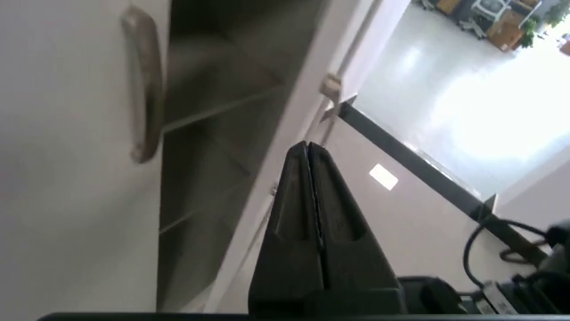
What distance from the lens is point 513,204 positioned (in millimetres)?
1219
